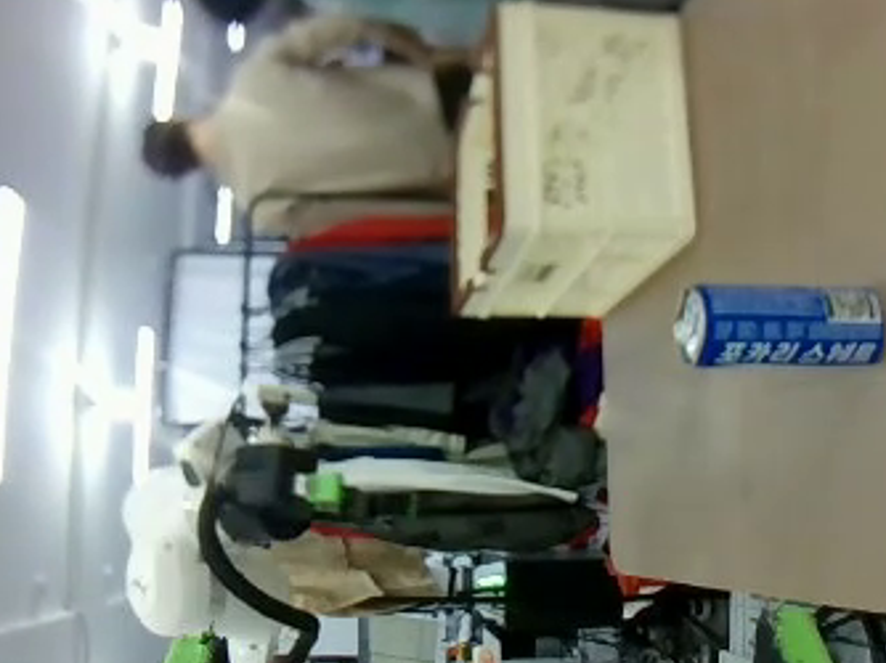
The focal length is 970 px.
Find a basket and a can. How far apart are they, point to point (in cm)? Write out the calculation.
Basket: pixel (587, 160), depth ≈ 91.4 cm
Can: pixel (783, 327), depth ≈ 57.6 cm
Gap across the image ≈ 18.5 cm
Depth gap = 91.4 − 57.6 = 33.8 cm
Distance = √(gap across the image² + depth gap²) = √(18.5² + 33.8²) = 38.5 cm
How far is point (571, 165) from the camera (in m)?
0.910
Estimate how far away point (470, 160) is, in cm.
124.2
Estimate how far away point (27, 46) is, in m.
3.037
